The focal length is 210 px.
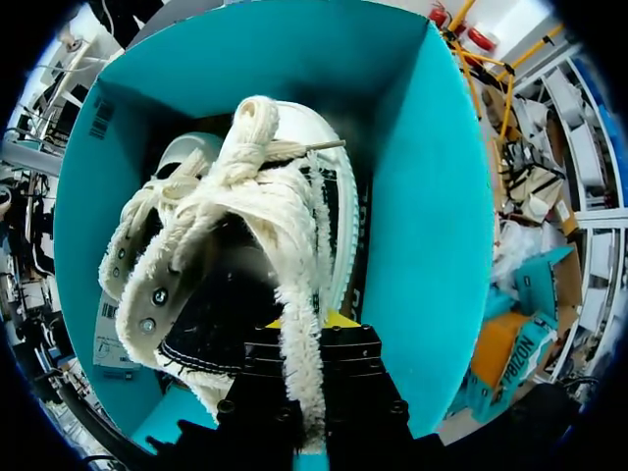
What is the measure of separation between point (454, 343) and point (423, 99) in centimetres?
14.0

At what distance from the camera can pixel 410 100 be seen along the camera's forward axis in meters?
0.114

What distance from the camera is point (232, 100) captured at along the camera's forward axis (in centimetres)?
18.0

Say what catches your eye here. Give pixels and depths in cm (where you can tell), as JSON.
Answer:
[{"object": "box", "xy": [432, 196], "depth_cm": 10.1}, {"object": "sneaker", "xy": [226, 226]}]

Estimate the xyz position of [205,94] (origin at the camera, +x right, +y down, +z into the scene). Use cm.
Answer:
(-11.3, -14.4, 16.0)

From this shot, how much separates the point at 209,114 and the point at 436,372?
1.030 ft

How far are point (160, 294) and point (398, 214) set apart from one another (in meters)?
0.161

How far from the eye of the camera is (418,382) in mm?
86

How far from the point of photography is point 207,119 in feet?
0.683

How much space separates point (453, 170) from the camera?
82 mm

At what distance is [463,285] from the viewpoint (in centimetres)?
7.3

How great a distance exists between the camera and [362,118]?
0.208 m

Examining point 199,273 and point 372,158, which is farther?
point 372,158

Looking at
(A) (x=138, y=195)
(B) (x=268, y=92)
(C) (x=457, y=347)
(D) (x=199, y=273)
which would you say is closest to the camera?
(C) (x=457, y=347)

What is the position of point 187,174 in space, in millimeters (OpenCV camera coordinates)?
(-103, -48, 142)

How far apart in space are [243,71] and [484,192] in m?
0.198

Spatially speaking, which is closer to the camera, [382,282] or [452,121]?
[452,121]

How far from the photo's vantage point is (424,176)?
0.108 meters
